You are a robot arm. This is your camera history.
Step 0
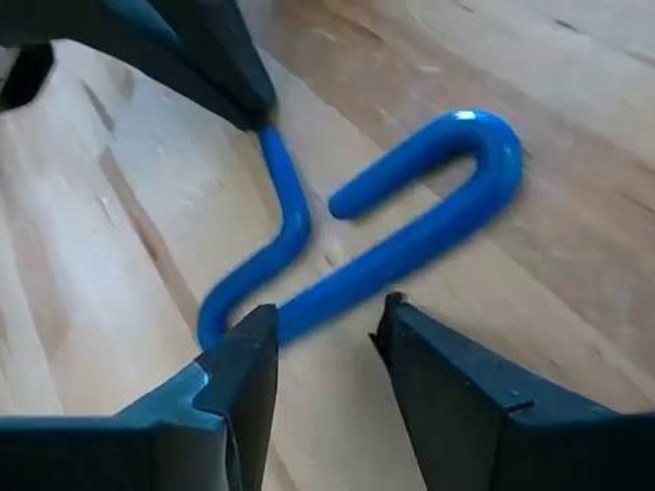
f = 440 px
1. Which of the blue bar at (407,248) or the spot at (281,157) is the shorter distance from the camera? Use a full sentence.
Comparing how far the blue bar at (407,248) and the spot at (281,157) are from the camera, the nearer is the blue bar at (407,248).
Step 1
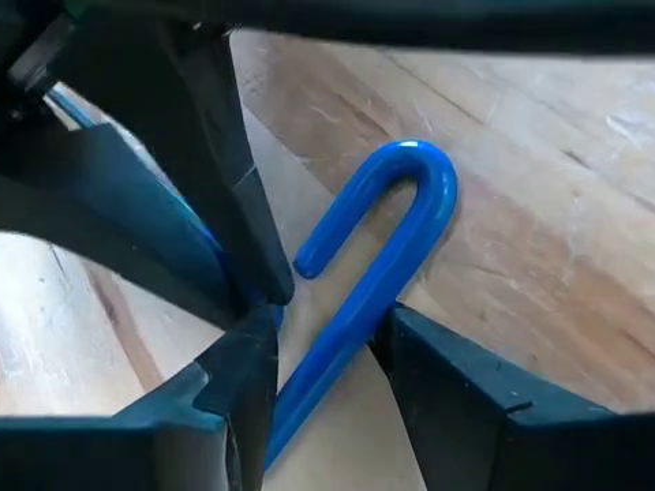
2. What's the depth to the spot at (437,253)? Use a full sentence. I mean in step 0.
The spot at (437,253) sits 10.6 centimeters from the camera.
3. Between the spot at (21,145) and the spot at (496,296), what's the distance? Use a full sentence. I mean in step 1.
Going straight from the spot at (21,145) to the spot at (496,296) covers 11.4 centimeters.
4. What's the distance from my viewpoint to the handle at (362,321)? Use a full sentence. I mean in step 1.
The estimated depth of the handle at (362,321) from the camera is 11.0 centimeters.
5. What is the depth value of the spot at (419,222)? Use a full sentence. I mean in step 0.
Seen from the camera, the spot at (419,222) lies at a depth of 10.8 centimeters.
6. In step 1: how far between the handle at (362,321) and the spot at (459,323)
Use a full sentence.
The estimated distance from the spot at (459,323) to the handle at (362,321) is 2.2 centimeters.
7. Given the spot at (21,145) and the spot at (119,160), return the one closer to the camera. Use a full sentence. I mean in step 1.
Out of the spot at (21,145) and the spot at (119,160), closest to the camera is the spot at (21,145).
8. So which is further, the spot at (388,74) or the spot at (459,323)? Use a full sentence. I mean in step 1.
When the spot at (388,74) and the spot at (459,323) are compared by camera distance, the farther is the spot at (388,74).
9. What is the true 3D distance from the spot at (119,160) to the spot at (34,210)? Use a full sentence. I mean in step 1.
The Euclidean distance from the spot at (119,160) to the spot at (34,210) measures 3.2 centimeters.
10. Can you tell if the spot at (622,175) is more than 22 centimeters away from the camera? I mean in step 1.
no
